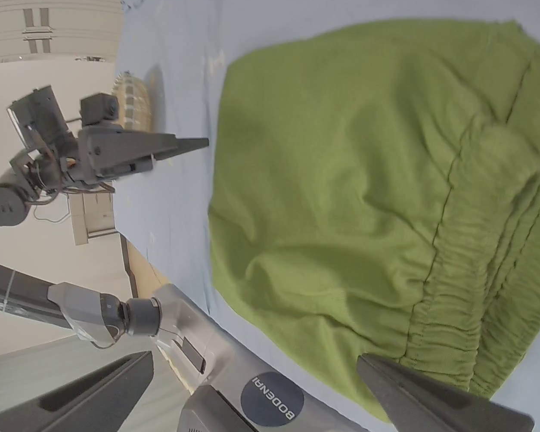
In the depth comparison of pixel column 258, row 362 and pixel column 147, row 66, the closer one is pixel column 258, row 362.
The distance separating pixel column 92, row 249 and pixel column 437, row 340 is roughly 364.0 cm.
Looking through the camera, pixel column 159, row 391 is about 179.3 cm away.
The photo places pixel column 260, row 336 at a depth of 24.8 cm.
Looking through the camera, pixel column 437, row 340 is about 10.9 cm away.
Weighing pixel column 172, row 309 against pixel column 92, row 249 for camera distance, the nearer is pixel column 172, row 309.
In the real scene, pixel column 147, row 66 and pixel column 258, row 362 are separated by 71.2 cm, point to point.
